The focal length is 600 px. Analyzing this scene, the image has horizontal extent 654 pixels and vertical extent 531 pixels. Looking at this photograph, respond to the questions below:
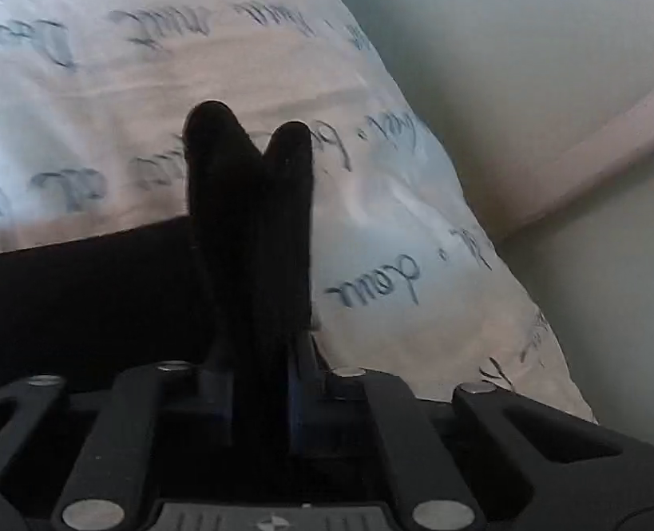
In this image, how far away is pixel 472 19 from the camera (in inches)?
18.94

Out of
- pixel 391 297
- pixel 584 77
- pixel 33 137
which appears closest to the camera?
pixel 33 137

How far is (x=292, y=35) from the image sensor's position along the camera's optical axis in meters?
0.255

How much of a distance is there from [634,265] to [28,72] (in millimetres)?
454

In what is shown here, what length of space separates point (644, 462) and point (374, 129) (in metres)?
0.213

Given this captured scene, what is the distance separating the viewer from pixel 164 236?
0.173 m

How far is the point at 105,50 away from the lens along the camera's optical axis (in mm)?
196

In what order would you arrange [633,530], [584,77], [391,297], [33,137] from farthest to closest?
[584,77] → [391,297] → [33,137] → [633,530]

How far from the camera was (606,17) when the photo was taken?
39.9 cm

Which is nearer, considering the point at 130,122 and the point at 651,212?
the point at 130,122

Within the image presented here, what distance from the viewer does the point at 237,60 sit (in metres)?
0.230

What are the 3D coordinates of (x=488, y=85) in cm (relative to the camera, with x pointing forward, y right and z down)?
(48.8, 14.2, -15.3)

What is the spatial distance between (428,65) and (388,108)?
0.895 ft

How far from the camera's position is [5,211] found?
0.508 feet

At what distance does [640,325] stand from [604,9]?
25.7 cm

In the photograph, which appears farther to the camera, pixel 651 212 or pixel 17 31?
pixel 651 212

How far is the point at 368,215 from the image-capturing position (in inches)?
9.35

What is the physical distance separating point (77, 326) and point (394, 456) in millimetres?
106

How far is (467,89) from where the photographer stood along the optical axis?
50.4 centimetres

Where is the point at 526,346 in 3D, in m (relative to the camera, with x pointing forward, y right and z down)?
(0.269, 0.094, 0.039)

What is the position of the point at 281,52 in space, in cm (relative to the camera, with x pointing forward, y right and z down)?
(24.6, -1.9, -9.2)

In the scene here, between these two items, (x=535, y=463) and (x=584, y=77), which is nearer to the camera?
(x=535, y=463)

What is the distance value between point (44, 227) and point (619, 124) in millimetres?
404
